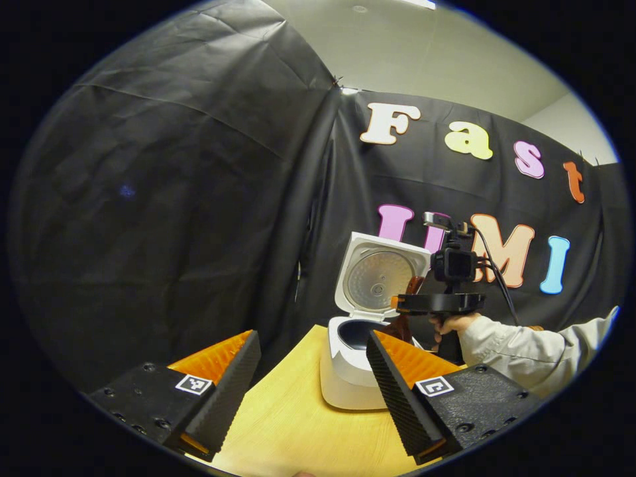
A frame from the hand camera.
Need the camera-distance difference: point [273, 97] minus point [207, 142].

13.0 centimeters.

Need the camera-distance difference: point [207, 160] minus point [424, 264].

-16.1 centimeters.

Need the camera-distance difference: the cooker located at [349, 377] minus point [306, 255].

-59.0 centimeters.

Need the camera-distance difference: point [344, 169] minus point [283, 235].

14.8 centimeters.

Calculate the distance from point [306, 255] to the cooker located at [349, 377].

63.4 centimeters.

